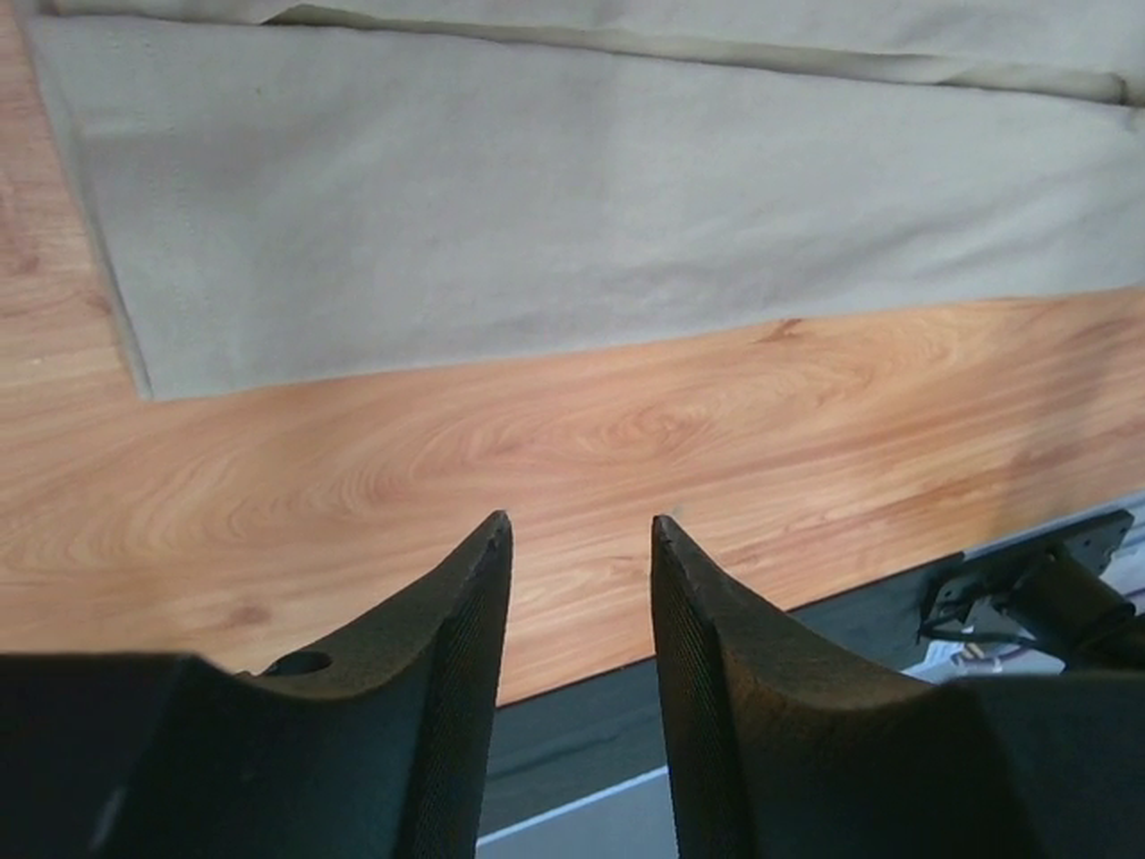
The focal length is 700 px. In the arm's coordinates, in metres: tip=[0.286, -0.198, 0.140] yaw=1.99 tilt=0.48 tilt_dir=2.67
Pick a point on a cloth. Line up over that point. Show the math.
Cloth: at (315, 204)
Where the gripper would land: (447, 313)
Offset right in the picture ≈ -0.037 m
Offset up in the picture ≈ 0.042 m
Picture right, in the arm's axes = (cos(yaw), sin(yaw)) = (cos(1.99), sin(1.99)) = (-0.407, 0.913)
Picture up, in the arm's axes = (-sin(yaw), cos(yaw)) = (-0.913, -0.407)
Move = offset right * picture right + offset up * picture up = -0.037 * (-0.407, 0.913) + 0.042 * (-0.913, -0.407) = (-0.023, -0.051) m
Target = tip + move = (0.286, -0.198) + (-0.023, -0.051) = (0.263, -0.249) m
Distance to move = sqrt((-0.023)^2 + (-0.051)^2) = 0.056 m
Lined up already (within 0.02 m)? 0.056 >= 0.02, so no
